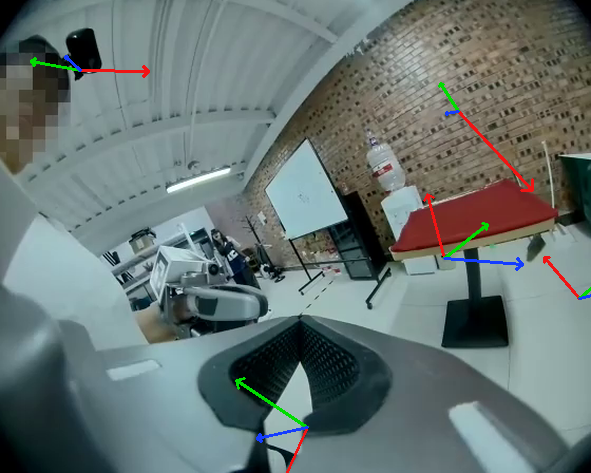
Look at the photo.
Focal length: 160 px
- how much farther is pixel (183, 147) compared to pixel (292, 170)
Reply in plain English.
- Roughly 0.31 meters farther from the camera.
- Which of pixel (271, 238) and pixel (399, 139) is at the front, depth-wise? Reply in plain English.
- Should be pixel (399, 139).
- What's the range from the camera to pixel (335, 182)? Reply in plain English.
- It's 2.08 meters away.
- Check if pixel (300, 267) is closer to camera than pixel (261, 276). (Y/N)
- Y
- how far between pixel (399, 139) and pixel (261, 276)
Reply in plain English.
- Best guess: 4.48 meters.
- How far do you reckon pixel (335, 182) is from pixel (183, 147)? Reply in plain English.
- About 2.41 meters.
